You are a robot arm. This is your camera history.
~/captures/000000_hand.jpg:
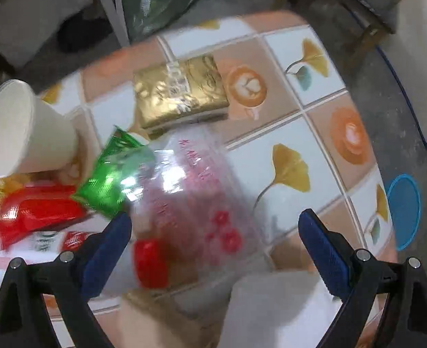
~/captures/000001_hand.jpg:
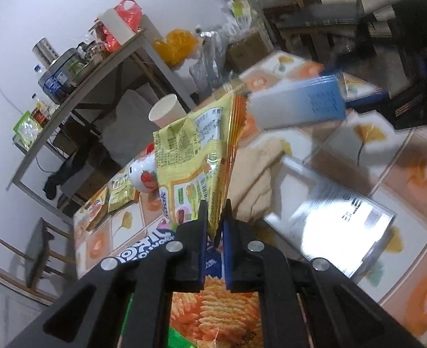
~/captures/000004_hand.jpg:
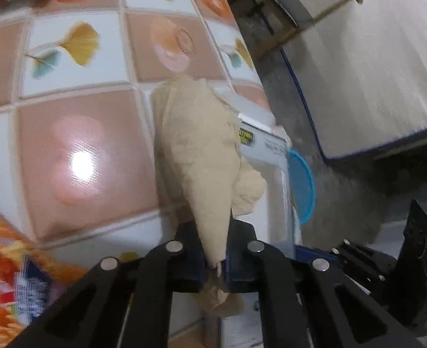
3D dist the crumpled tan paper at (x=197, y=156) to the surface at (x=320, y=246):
48.4 in
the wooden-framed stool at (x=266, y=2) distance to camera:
22.1 in
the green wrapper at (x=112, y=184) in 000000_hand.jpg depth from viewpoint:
6.1 in
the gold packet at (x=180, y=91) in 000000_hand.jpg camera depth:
6.2 in
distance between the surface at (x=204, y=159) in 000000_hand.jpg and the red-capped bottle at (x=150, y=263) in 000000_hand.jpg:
3.9 in
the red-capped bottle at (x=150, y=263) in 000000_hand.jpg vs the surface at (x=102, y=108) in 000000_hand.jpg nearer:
the red-capped bottle at (x=150, y=263) in 000000_hand.jpg
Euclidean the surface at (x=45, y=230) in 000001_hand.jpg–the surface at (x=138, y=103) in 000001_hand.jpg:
41.7 in
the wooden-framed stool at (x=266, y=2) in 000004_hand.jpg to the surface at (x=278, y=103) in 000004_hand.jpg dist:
23.1 in
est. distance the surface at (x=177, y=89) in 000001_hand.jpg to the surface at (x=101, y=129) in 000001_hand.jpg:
31.2 in
